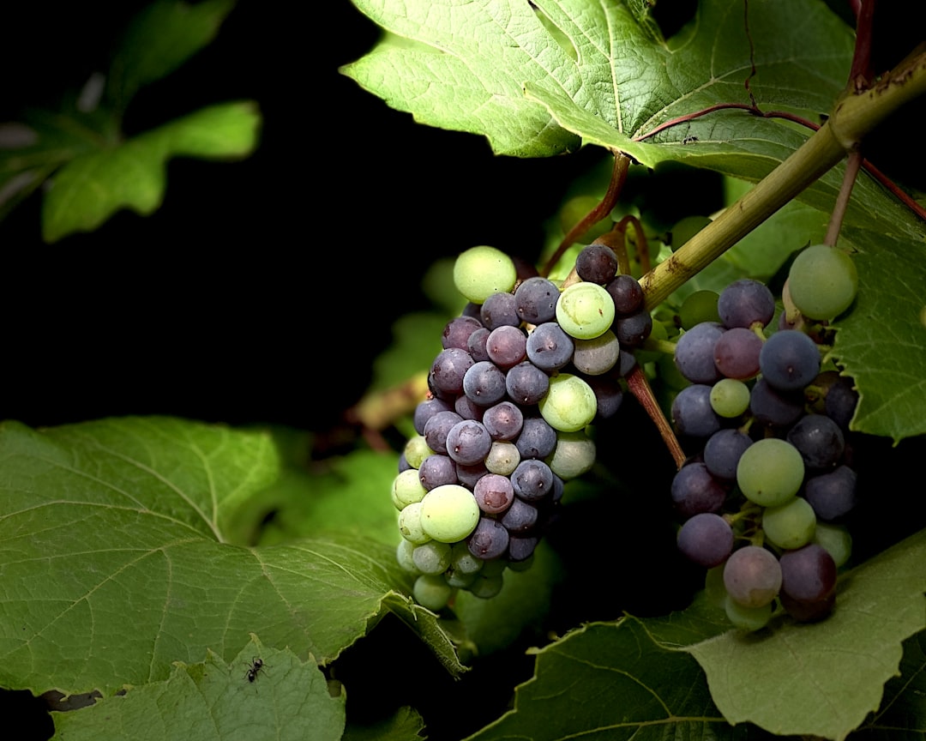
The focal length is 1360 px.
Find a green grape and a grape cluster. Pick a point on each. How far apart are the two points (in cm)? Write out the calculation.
Green grape: pixel (822, 281), depth ≈ 28.4 cm
Grape cluster: pixel (511, 416), depth ≈ 32.1 cm
Gap across the image ≈ 7.0 cm
Depth gap = 32.1 - 28.4 = 3.7 cm
Distance = sqrt(gap across the image^2 + depth gap^2) = sqrt(7.0^2 + 3.7^2) = 7.9 cm
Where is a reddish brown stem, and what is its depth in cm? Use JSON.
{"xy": [595, 211], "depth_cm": 35.0}
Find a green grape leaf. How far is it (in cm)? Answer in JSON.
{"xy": [141, 168], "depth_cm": 44.6}
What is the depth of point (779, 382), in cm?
28.4
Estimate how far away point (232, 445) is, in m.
0.45
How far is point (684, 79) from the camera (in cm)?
36.3
